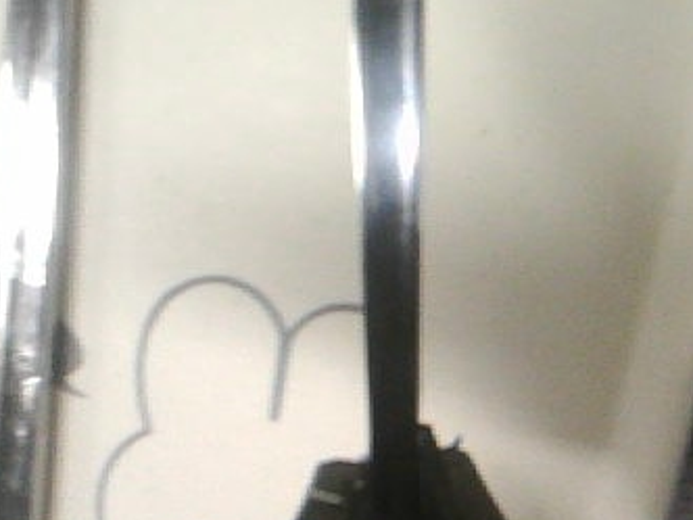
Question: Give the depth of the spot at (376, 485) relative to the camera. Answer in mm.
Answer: approximately 107mm

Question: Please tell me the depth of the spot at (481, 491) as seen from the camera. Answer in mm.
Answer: approximately 103mm

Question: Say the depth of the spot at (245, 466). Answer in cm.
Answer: approximately 17.7cm

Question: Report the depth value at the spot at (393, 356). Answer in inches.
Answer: approximately 4.2in

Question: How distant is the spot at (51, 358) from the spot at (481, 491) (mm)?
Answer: approximately 100mm

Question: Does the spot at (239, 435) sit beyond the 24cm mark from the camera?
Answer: nope

